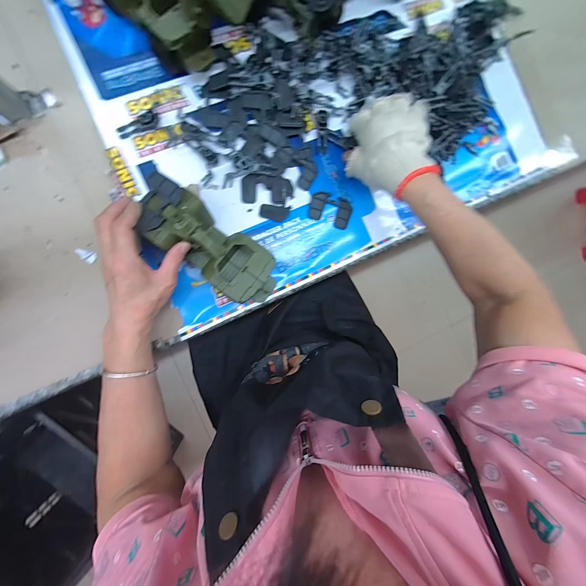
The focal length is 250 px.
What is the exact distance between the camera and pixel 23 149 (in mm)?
350

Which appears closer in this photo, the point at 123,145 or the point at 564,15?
the point at 123,145

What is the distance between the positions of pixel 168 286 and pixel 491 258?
0.380 metres

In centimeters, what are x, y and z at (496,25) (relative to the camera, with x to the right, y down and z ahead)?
(36.0, -47.2, 44.9)

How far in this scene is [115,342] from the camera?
29.6 centimetres

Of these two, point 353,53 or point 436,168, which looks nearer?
point 436,168

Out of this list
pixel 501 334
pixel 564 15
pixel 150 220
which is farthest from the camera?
pixel 564 15

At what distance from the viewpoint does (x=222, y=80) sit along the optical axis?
38.3 cm

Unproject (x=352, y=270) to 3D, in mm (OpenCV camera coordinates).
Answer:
(295, -113, 1272)

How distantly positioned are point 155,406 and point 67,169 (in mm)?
350

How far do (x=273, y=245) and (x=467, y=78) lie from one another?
38.1cm

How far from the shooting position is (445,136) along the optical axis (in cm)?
40.2

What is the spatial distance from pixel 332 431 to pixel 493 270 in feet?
0.820

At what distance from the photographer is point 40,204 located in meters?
0.349

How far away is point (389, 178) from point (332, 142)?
0.449 ft

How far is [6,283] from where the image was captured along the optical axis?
1.106 ft

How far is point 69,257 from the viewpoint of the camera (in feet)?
1.146

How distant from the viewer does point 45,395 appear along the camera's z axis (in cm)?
34.5

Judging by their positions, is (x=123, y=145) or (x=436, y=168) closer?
(x=436, y=168)

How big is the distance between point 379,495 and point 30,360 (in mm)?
454

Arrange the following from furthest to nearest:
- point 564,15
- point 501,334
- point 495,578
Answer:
point 564,15 → point 501,334 → point 495,578

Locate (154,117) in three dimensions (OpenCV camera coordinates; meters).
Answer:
(-0.194, -0.246, 0.356)

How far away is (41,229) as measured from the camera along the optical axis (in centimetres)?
34.9
